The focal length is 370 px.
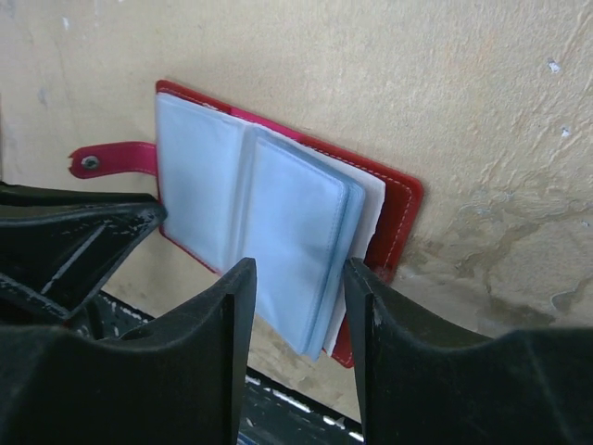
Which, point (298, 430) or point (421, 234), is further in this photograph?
point (298, 430)

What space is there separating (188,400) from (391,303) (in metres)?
0.055

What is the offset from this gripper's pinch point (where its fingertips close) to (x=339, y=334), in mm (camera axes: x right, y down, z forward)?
(19, 36, 28)

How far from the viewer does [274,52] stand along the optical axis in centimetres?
15.9

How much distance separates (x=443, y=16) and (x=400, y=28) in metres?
0.015

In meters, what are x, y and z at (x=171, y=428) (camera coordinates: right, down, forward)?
(-0.023, 0.035, 0.062)

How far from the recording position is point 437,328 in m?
0.078

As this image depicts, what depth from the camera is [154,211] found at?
0.225 meters

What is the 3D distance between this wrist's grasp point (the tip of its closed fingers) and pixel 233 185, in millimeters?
59

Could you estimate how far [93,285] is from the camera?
8.43 inches

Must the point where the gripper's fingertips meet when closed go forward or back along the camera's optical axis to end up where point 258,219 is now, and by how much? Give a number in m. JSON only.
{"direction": "forward", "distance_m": 0.028}

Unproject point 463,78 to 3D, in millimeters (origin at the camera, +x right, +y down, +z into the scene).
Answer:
(54, -50, 120)

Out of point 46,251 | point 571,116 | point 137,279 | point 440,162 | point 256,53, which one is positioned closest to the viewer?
point 571,116

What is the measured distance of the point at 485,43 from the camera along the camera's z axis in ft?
0.372

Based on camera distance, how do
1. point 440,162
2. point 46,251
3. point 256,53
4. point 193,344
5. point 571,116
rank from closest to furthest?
point 193,344 → point 571,116 → point 440,162 → point 256,53 → point 46,251

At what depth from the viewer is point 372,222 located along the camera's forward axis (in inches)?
5.49

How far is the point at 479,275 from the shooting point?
0.449ft

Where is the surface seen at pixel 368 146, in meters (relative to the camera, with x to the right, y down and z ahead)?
(0.027, -0.033, 0.147)

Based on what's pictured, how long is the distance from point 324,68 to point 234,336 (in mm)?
110

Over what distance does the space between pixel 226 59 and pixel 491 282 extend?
154mm

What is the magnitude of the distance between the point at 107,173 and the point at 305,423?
0.192 meters

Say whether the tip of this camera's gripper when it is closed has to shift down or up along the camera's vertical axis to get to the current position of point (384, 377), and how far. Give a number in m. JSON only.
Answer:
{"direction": "down", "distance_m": 0.017}

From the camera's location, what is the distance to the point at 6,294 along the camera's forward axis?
182mm

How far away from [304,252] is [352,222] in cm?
3.0

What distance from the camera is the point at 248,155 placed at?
17.1 cm

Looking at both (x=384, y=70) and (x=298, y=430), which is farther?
(x=298, y=430)

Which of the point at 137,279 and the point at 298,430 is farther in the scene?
the point at 137,279
